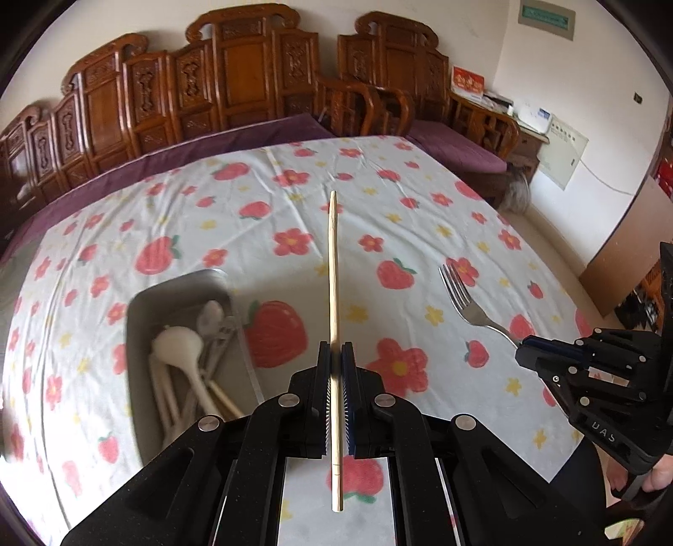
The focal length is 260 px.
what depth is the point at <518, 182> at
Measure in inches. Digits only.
51.2
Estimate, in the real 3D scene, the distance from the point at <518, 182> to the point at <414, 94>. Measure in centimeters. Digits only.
88.1
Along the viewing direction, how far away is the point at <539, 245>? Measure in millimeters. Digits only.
1269
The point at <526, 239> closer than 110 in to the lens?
yes
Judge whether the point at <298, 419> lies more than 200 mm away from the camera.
no
